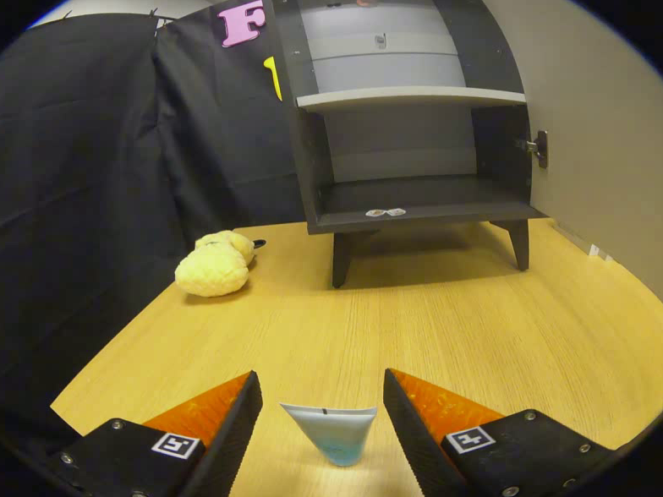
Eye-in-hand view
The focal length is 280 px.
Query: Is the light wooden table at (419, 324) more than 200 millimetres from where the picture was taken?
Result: Yep.
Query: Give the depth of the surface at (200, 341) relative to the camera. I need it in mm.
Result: Approx. 337 millimetres.
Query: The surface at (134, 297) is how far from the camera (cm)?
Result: Approx. 73.0 centimetres.
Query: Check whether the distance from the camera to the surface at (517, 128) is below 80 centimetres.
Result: Yep.
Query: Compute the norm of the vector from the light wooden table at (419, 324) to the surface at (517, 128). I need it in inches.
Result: Approx. 14.2 inches.
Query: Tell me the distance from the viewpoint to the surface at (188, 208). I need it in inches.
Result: Approx. 34.4 inches.
